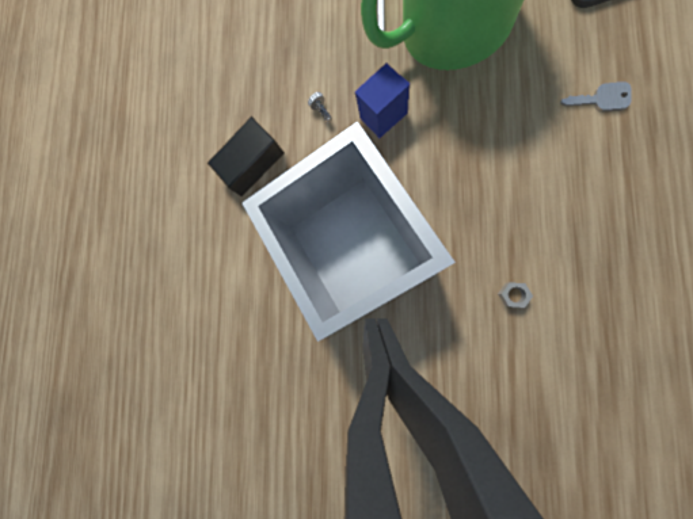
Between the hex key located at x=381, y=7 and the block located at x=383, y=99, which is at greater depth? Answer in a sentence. The hex key is the farther one.
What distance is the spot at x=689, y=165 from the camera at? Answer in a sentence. I'd estimate 22.5 cm.
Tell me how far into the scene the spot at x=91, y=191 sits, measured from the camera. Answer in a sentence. It's 29.7 cm away.
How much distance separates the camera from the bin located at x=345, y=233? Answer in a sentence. The camera is 24.9 cm from the bin located at x=345, y=233.
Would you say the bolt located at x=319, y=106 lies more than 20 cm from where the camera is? Yes
